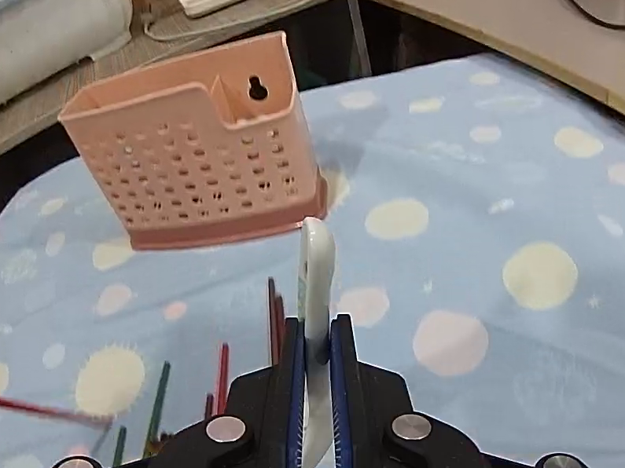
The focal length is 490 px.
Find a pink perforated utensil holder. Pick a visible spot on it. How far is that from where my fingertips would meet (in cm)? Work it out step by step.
Where the fingertips would meet: pixel (323, 348), depth ≈ 12.9 cm
Pink perforated utensil holder: pixel (195, 148), depth ≈ 35.2 cm
Forward = object depth − fingertip depth = 35.2 − 12.9 = 22.3 cm
Right of the fingertips ≈ -9.3 cm
Down from the fingertips ≈ -8.5 cm
Total distance = √(forward² + right² + down²) = √(22.3² + (-9.3)² + (-8.5)²) = 25.6 cm
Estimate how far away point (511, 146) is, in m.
0.42
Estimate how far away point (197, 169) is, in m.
0.36
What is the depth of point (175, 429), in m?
0.28
